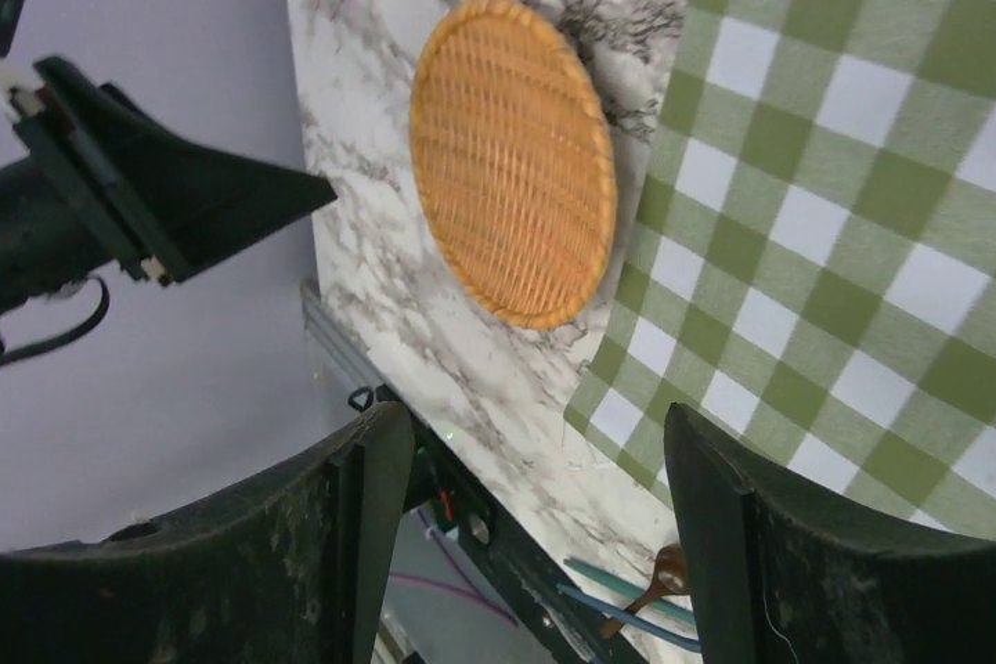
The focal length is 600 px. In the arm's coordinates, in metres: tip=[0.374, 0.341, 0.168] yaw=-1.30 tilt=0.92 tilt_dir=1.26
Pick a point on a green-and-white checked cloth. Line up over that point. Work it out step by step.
Green-and-white checked cloth: pixel (881, 280)
Where the gripper would land: (815, 280)
Offset right in the image ~ 0.025 m
Offset up in the image ~ 0.007 m
Image right, in the arm's axes = (cos(yaw), sin(yaw)) = (cos(-1.30), sin(-1.30)) = (0.267, -0.964)
Image up, in the arm's axes = (-sin(yaw), cos(yaw)) = (0.964, 0.267)
Move = offset right * image right + offset up * image up = 0.025 * (0.267, -0.964) + 0.007 * (0.964, 0.267) = (0.013, -0.022) m
Target = tip + move = (0.374, 0.341) + (0.013, -0.022) = (0.387, 0.319) m
Distance to move = sqrt(0.013**2 + (-0.022)**2) = 0.026 m
Lined up to begin with (within 0.02 m)? 0.026 >= 0.02, so no
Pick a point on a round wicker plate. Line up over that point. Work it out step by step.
Round wicker plate: pixel (511, 137)
Where the gripper would land: (815, 280)
Offset right in the image ~ -0.179 m
Offset up in the image ~ 0.042 m
Image right, in the arm's axes = (cos(yaw), sin(yaw)) = (cos(-1.30), sin(-1.30)) = (0.267, -0.964)
Image up, in the arm's axes = (-sin(yaw), cos(yaw)) = (0.964, 0.267)
Move = offset right * image right + offset up * image up = -0.179 * (0.267, -0.964) + 0.042 * (0.964, 0.267) = (-0.007, 0.184) m
Target = tip + move = (0.374, 0.341) + (-0.007, 0.184) = (0.367, 0.525) m
Distance to move = sqrt((-0.007)**2 + 0.184**2) = 0.184 m
Lined up to begin with (within 0.02 m)? 0.184 >= 0.02, so no
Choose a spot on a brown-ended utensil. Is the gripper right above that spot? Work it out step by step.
Brown-ended utensil: pixel (668, 574)
Where the gripper would land: (815, 280)
Offset right in the image ~ -0.054 m
Offset up in the image ~ -0.195 m
Image right, in the arm's axes = (cos(yaw), sin(yaw)) = (cos(-1.30), sin(-1.30)) = (0.267, -0.964)
Image up, in the arm's axes = (-sin(yaw), cos(yaw)) = (0.964, 0.267)
Move = offset right * image right + offset up * image up = -0.054 * (0.267, -0.964) + (-0.195) * (0.964, 0.267) = (-0.202, 0.000) m
Target = tip + move = (0.374, 0.341) + (-0.202, 0.000) = (0.172, 0.341) m
Distance to move = sqrt((-0.202)**2 + 0.000**2) = 0.202 m
Lined up (within 0.02 m)? 0.202 >= 0.02, so no
